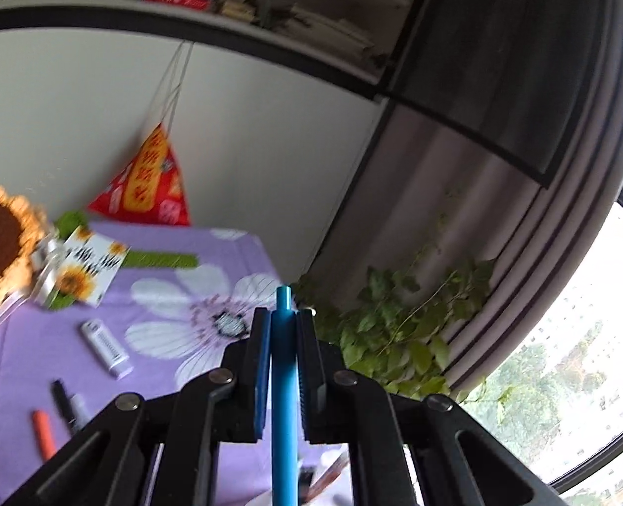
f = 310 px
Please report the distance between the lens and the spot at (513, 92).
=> 18.8 inches
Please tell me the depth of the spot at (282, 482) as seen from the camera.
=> 3.9 inches
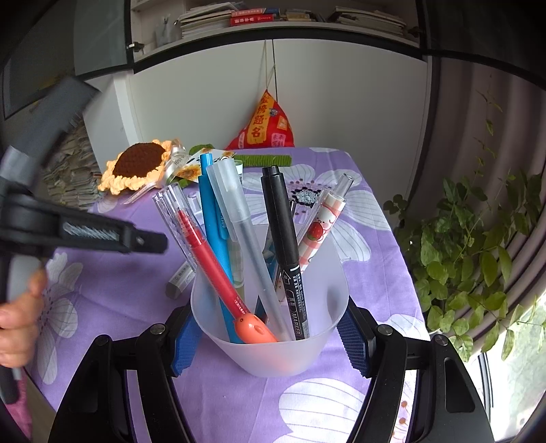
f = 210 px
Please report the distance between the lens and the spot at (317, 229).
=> 3.9 inches
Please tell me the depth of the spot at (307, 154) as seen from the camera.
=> 16.6 inches
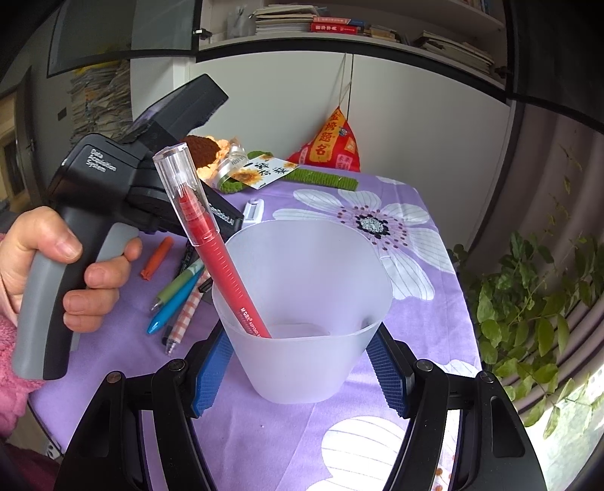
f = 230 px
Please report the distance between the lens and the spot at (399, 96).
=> 18.8 inches
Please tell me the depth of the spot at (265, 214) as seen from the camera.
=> 12.1 inches
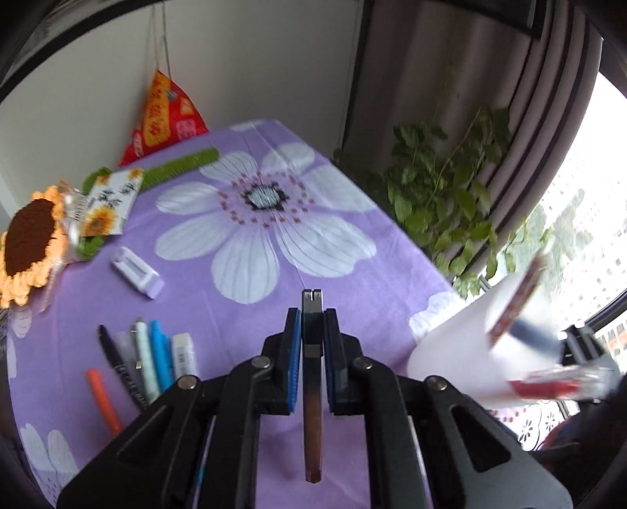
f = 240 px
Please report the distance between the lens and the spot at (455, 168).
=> 17.8 inches
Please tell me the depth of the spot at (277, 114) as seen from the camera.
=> 23.3 inches
